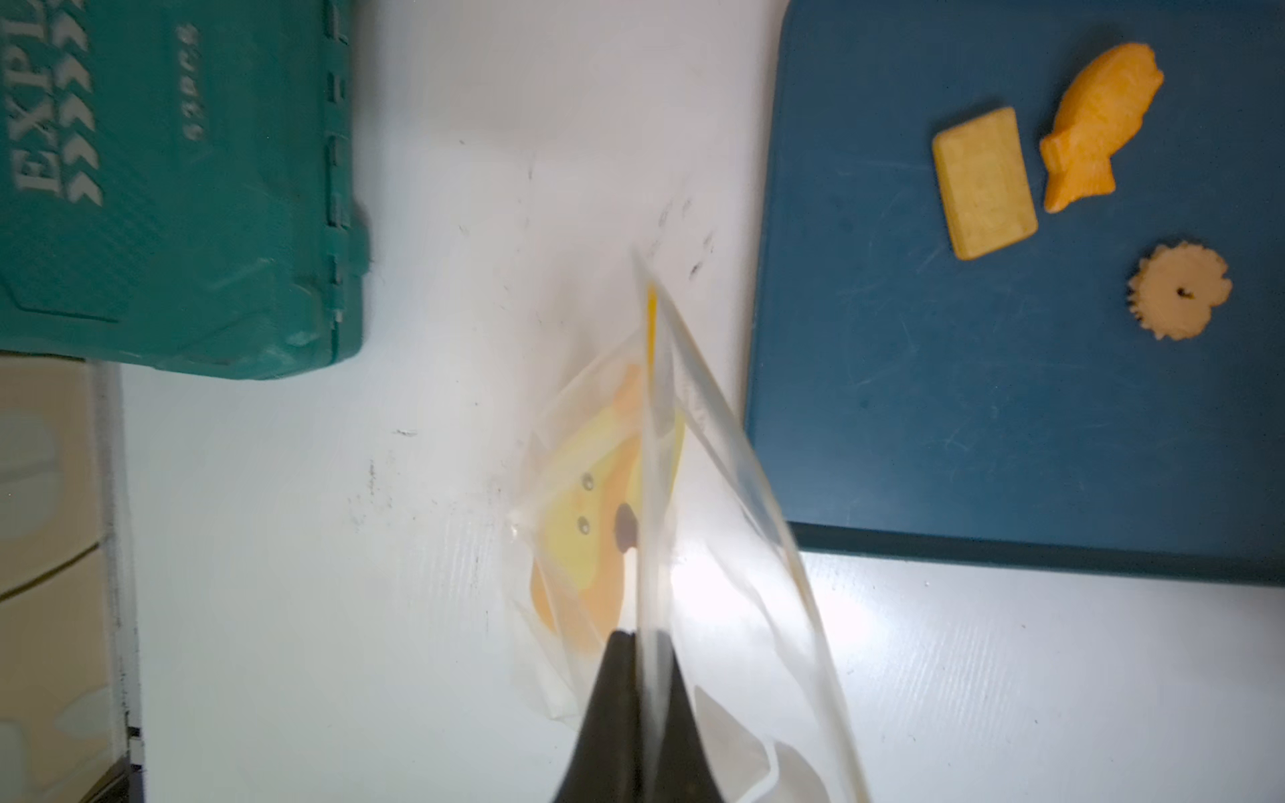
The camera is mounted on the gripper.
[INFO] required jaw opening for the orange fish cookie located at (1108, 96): 33 millimeters
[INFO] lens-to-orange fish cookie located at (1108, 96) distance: 195 millimeters
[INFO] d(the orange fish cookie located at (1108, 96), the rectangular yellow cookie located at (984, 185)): 56 millimeters
